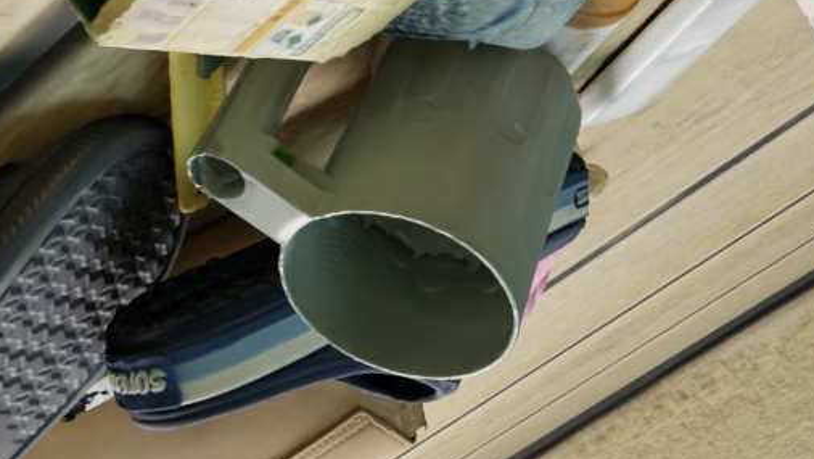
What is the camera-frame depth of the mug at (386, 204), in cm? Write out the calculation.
Edge pixels: (186, 174), (565, 174)
Physical span parallel to the image plane ≈ 13.1 cm
Apparent span = 565 − 186 = 379 px
Focal length ≈ 1480 px
Depth = focal length × physical span / apparent span = 1480 × 13.1 / 379 = 51.2 cm
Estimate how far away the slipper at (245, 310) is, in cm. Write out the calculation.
Edge pixels: (82, 399), (548, 273)
Physical span parallel to the image plane ≈ 19.9 cm
Apparent span = √((548 − 82)² + (399 − 273)²) = 483 px
Depth = focal length × physical span / apparent span = 1480 × 19.9 / 483 = 61.0 cm
